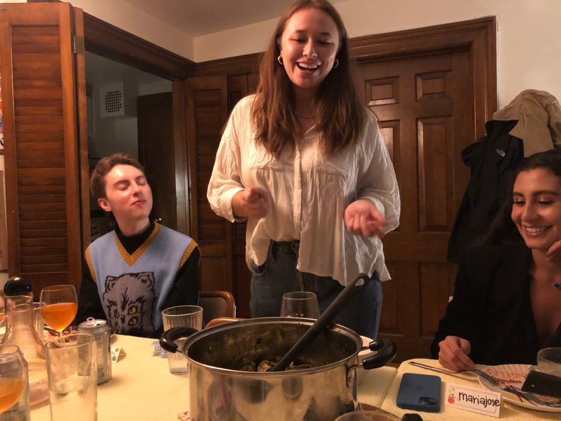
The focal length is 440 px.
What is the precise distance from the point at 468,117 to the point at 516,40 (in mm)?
476

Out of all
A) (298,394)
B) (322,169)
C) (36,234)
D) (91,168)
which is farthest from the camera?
(91,168)

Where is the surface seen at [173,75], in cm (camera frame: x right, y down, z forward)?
(-78, -99, 320)

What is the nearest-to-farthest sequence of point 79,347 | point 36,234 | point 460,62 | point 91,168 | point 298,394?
1. point 298,394
2. point 79,347
3. point 36,234
4. point 460,62
5. point 91,168

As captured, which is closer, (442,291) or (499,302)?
(499,302)

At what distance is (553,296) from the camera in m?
1.21

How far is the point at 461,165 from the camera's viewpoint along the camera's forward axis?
2.71 m

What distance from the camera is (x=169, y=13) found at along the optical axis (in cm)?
292

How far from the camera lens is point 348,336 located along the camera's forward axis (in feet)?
2.09

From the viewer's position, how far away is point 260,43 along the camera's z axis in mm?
3084

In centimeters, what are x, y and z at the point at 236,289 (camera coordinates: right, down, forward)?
(-33, 59, 329)

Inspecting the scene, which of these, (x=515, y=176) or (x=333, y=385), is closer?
(x=333, y=385)

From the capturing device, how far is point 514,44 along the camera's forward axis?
97.3 inches

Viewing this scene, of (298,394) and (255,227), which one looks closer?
(298,394)

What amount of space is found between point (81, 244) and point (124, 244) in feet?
2.29

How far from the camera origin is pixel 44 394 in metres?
0.82

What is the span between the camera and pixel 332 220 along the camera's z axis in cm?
121

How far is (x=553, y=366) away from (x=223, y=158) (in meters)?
0.97

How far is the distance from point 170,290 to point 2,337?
0.56 metres

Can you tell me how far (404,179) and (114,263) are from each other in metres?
1.89

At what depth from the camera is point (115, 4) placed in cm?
267

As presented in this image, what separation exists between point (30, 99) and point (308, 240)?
5.71 ft

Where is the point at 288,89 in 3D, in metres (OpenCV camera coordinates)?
(0.03, -0.36, 1.32)
